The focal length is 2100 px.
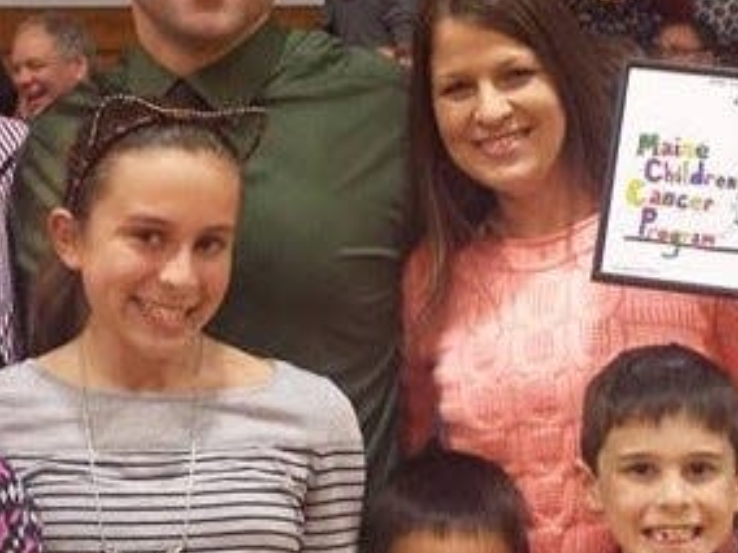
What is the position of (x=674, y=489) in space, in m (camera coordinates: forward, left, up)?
(2.68, -0.38, -0.27)

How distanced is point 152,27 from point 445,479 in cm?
79

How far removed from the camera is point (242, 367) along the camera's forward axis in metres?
2.71

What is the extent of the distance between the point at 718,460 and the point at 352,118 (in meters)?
0.73

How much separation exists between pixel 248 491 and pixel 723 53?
2899mm

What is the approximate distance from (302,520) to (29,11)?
8.10 meters

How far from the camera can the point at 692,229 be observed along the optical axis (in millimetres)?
2821

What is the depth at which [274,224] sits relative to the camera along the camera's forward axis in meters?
2.88

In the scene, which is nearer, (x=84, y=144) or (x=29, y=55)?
(x=84, y=144)

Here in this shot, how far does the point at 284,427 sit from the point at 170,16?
669 millimetres

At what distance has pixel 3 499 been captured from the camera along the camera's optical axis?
2.49 meters

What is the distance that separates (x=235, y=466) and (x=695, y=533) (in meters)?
0.59

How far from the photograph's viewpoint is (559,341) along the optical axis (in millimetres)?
2880

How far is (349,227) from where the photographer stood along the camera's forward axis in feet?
9.62

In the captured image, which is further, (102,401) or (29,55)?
(29,55)

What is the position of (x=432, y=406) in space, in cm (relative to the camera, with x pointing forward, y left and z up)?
(301, -9, -19)

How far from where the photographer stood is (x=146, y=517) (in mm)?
2579

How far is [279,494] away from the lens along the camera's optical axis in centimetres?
262

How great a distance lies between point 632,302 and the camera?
2.92 metres

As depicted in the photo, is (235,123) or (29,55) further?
(29,55)

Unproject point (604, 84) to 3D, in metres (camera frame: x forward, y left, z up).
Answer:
(2.96, -0.33, 0.27)
